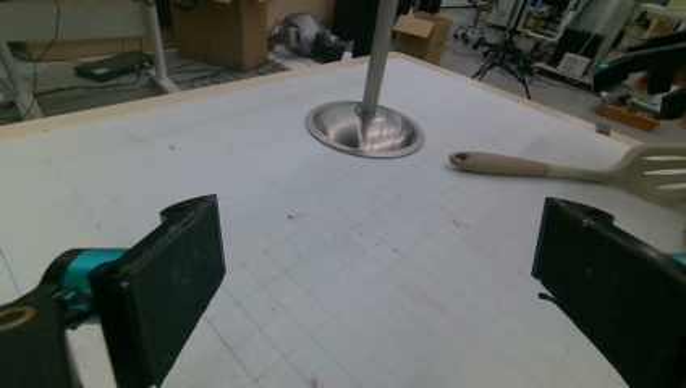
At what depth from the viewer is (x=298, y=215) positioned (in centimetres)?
29.7

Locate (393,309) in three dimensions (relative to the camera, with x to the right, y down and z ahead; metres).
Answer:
(0.034, 0.078, 0.235)

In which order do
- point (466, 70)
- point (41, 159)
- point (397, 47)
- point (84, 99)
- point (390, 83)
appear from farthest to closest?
point (466, 70) > point (397, 47) > point (84, 99) > point (390, 83) > point (41, 159)

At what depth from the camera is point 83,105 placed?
1633mm

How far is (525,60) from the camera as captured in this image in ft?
10.21

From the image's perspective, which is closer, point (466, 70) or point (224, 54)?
point (224, 54)

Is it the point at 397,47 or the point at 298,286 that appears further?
the point at 397,47

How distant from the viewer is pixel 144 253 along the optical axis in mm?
63

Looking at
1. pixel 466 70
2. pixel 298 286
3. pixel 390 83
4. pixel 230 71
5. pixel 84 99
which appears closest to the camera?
pixel 298 286

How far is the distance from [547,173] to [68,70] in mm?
2379

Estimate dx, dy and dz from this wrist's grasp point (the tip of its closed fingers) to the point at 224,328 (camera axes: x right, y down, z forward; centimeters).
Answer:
(-8.1, 7.3, 9.4)

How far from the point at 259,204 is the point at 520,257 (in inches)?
8.83

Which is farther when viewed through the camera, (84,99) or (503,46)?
(503,46)

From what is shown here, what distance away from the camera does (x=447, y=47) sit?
134.91 inches

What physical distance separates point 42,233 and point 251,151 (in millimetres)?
183

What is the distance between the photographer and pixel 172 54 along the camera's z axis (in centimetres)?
230.1

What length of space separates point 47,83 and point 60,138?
1.92 meters

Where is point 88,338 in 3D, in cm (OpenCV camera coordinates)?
(-14.1, 8.0, 19.3)

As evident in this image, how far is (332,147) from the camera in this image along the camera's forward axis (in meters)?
0.39

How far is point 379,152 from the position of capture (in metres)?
0.39

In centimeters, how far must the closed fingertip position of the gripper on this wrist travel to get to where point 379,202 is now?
21.4

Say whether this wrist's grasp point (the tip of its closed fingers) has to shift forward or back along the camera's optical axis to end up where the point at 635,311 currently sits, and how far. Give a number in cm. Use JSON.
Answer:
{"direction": "back", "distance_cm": 5.0}

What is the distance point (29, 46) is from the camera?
1.82 m

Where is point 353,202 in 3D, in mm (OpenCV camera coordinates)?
(9, 8, 321)

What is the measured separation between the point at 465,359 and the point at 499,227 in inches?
5.75

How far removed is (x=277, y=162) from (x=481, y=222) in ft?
0.67

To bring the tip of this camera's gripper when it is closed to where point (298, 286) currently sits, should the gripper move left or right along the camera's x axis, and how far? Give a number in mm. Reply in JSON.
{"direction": "left", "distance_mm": 40}
